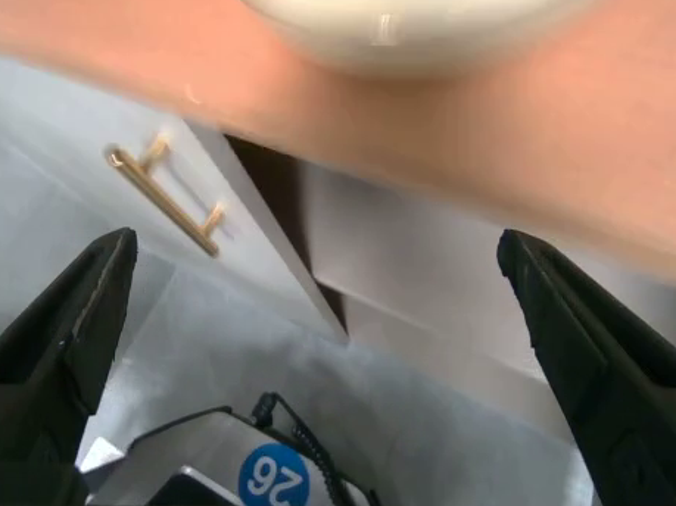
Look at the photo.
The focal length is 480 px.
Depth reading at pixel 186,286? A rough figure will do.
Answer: It's about 39 inches away.
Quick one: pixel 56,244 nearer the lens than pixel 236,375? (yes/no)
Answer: Yes
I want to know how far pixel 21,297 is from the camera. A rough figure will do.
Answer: It's roughly 27 inches from the lens.
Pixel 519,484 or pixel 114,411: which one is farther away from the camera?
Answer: Pixel 114,411 is the farther one.
